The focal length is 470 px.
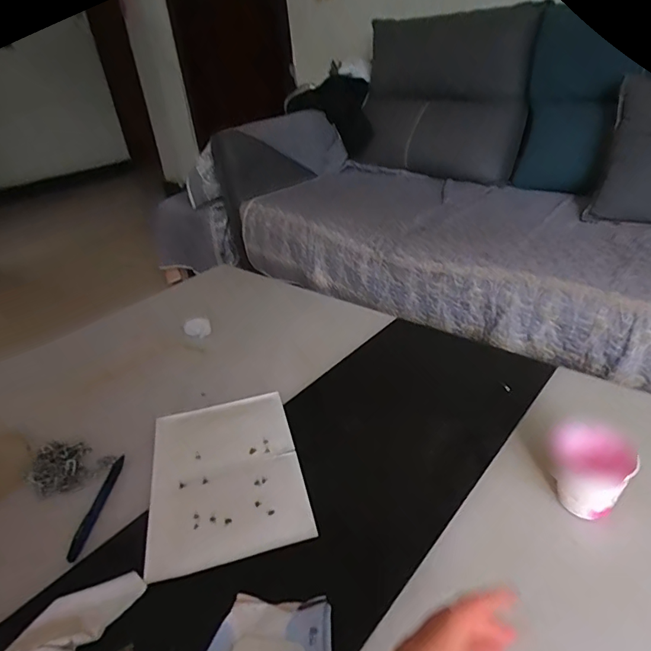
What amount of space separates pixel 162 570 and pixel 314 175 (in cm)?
123.4

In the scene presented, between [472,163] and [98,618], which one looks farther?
[472,163]

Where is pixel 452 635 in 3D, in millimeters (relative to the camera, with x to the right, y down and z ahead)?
(73, 179, 272)

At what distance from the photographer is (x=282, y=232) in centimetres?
128.3

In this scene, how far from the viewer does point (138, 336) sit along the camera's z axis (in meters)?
0.90

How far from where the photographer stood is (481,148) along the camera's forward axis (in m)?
1.29

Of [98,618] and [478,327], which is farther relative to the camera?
[478,327]

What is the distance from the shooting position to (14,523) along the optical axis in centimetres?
59.4

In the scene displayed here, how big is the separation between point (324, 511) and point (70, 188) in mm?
2569

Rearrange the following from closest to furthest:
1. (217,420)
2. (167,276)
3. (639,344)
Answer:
(217,420)
(639,344)
(167,276)

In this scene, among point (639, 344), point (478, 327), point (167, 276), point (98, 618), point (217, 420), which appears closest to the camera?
point (98, 618)

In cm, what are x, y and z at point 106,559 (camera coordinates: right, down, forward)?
(-22.3, 23.8, 48.6)

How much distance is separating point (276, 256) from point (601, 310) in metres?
0.82

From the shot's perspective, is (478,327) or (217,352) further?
(478,327)

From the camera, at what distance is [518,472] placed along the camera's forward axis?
1.700ft

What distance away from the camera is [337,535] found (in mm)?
478

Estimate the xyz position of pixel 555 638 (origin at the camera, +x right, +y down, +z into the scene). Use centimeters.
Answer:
(18.6, 25.3, 38.1)

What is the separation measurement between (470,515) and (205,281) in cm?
70.7

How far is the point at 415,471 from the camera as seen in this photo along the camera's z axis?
54.4 centimetres

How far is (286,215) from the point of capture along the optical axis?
1.27 m

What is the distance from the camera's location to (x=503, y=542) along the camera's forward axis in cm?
45.6

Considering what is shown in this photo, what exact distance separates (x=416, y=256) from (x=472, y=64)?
1.989ft

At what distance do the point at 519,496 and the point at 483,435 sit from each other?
9.0 centimetres
